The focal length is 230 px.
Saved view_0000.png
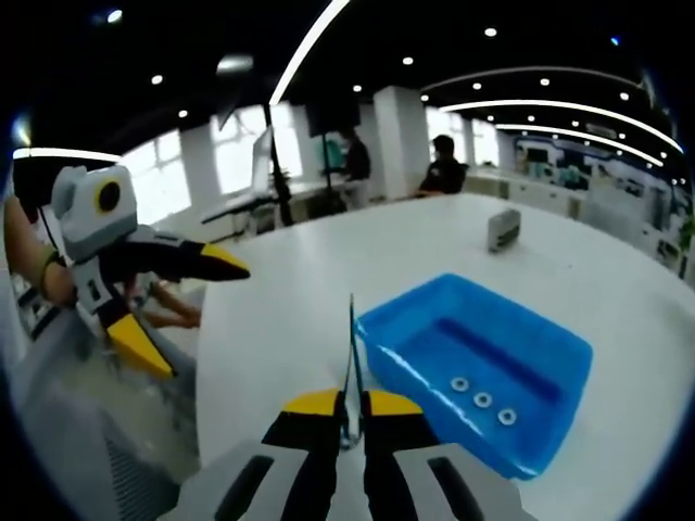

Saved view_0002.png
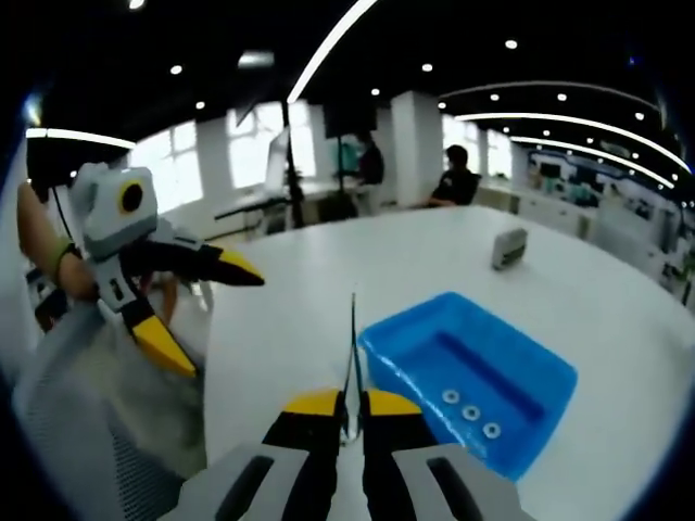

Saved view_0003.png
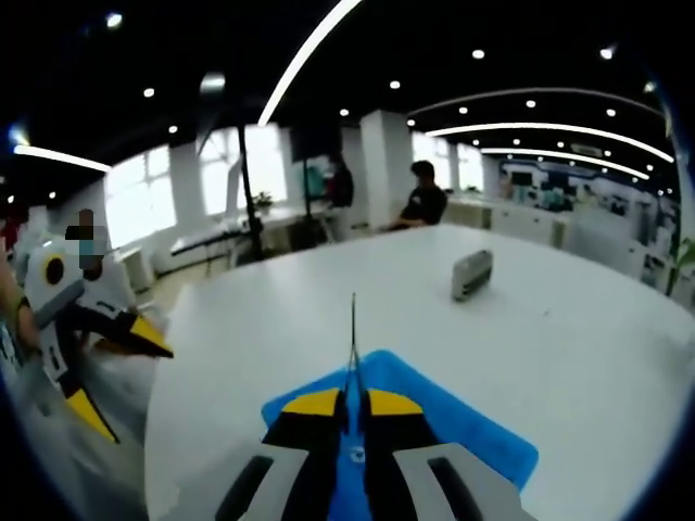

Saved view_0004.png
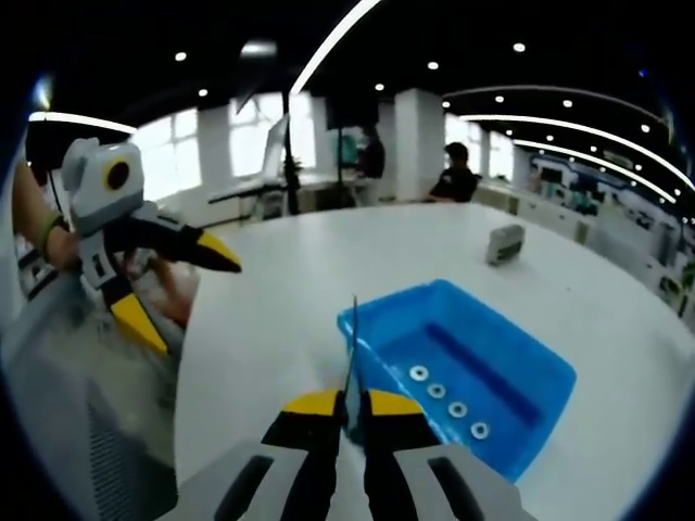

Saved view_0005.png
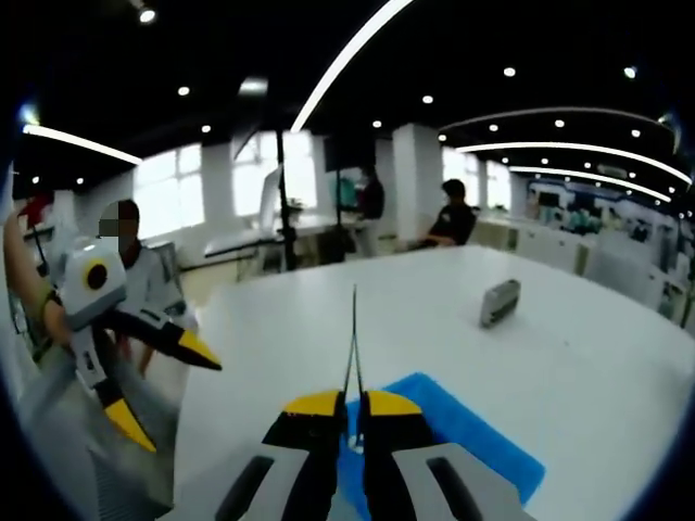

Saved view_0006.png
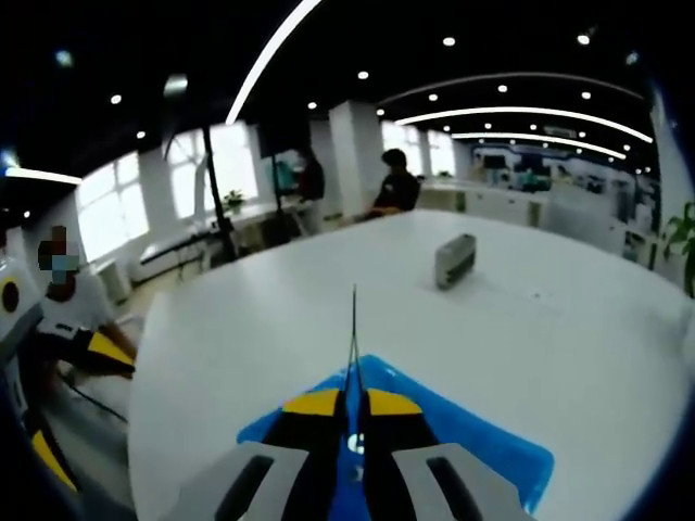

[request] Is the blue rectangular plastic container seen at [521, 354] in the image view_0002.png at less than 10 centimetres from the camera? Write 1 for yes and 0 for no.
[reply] 0
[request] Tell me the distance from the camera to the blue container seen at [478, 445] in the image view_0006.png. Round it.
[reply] 10 centimetres or so.
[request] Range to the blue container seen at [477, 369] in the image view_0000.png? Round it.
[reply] 17 centimetres or so.
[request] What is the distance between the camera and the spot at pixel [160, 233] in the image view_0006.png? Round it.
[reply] 283 centimetres.
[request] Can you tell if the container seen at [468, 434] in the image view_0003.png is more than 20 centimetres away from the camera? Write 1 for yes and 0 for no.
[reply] 0
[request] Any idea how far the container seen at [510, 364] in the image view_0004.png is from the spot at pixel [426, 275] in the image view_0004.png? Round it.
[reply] My estimate is 21 centimetres.
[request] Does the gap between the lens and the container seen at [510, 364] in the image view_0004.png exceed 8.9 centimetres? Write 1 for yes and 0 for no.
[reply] 1
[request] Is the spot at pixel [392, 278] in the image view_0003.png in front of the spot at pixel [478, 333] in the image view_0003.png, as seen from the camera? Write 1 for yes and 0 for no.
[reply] 0
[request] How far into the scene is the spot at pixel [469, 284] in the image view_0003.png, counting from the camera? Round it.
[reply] The depth is 36 centimetres.
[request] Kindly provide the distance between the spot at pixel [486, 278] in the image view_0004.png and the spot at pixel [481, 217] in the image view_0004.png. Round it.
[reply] Just about 51 centimetres.
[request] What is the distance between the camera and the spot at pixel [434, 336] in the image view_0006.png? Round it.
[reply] About 26 centimetres.
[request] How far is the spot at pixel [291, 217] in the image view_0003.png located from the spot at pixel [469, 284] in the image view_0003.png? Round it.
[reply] Somewhere around 177 centimetres.
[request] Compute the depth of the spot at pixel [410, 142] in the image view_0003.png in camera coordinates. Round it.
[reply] About 355 centimetres from the camera.
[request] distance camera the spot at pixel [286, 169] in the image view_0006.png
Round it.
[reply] 164 centimetres, roughly.
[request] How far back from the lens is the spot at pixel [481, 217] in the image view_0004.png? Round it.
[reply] It's about 73 centimetres away.
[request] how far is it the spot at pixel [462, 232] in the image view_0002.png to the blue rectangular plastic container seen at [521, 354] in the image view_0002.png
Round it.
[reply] 53 centimetres or so.
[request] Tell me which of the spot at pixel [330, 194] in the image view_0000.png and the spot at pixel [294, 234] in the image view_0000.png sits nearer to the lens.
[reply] the spot at pixel [294, 234] in the image view_0000.png
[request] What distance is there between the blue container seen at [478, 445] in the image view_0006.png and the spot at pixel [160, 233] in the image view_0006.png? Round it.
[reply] roughly 436 centimetres
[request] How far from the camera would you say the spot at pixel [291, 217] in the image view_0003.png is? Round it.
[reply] That's 190 centimetres.
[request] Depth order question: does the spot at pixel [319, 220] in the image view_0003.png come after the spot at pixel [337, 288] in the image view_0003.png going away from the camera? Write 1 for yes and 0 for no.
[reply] 1
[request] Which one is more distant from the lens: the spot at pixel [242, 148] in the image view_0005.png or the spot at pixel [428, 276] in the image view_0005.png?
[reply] The spot at pixel [242, 148] in the image view_0005.png lies farther out.
